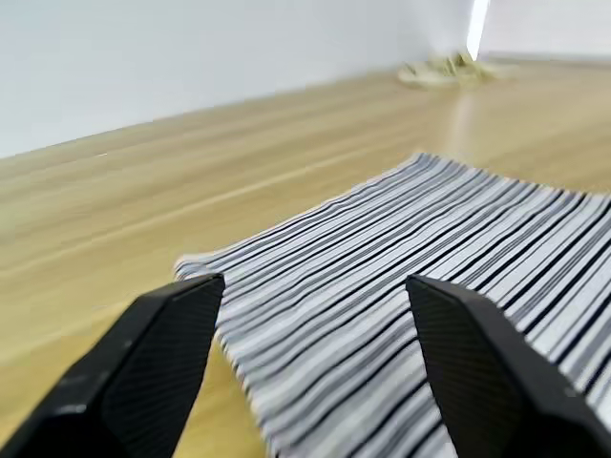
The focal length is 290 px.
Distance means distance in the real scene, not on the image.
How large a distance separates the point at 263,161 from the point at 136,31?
34.8cm

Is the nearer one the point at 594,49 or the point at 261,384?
the point at 261,384

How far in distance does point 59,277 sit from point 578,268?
0.39 meters

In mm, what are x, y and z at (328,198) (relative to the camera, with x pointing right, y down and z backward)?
(20, -49, -292)

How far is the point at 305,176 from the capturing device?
340 mm

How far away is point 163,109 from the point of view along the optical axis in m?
0.56

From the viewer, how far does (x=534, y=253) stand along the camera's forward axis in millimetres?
199

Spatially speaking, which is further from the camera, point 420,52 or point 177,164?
point 420,52

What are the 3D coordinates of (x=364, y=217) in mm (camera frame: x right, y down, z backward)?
(48, -26, -254)

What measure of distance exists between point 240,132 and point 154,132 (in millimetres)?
174

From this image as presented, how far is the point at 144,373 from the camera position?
58mm

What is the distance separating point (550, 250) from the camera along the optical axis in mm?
199

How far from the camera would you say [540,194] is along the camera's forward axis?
0.25 m

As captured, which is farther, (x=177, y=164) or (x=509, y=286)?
(x=177, y=164)

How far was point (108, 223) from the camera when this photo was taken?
0.988ft

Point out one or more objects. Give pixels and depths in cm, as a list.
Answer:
- plain white wall [192, 57]: 53.5 cm

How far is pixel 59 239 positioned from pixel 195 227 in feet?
0.46

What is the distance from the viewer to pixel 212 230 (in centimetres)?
26.9
